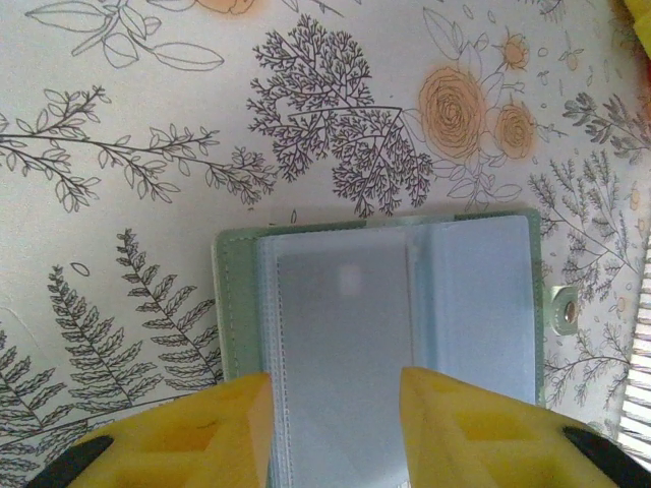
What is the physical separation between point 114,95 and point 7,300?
6.2 centimetres

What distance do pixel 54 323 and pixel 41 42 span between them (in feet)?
0.25

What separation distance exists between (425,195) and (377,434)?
97 mm

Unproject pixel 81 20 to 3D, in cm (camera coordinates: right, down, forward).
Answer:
(-6.8, -6.2, 10.8)

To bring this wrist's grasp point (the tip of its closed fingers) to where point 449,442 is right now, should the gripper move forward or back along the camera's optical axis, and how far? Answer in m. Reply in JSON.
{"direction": "back", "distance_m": 0.033}

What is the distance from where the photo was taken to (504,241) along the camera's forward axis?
0.579 ft

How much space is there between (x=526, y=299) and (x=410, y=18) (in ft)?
0.44

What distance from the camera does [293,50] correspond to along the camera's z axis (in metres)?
0.14

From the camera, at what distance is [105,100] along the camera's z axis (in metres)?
0.11

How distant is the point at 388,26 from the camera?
0.16 metres

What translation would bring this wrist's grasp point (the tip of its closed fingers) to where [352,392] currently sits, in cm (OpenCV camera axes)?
(0.7, 1.9, 4.8)

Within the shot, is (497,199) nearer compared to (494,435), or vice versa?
(494,435)

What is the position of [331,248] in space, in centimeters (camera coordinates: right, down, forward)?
(0.1, 0.1, 14.2)

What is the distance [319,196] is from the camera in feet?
0.47

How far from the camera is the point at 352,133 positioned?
149 millimetres

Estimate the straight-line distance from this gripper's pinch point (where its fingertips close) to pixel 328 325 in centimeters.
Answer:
4.6

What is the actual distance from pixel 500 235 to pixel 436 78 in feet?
0.24

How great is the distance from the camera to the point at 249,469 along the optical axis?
72 millimetres

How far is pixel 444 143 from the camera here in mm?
172

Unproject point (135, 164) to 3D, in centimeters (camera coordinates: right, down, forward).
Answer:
(-5.6, -2.3, 11.5)

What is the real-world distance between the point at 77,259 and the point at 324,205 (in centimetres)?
7.9

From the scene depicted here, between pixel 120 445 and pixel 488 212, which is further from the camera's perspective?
pixel 488 212

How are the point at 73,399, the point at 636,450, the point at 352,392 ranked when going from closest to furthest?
the point at 73,399
the point at 352,392
the point at 636,450

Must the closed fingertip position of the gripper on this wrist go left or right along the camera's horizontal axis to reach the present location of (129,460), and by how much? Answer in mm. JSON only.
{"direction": "left", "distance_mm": 32}

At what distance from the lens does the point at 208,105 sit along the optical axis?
12.4 centimetres

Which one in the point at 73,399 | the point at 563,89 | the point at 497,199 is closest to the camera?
the point at 73,399
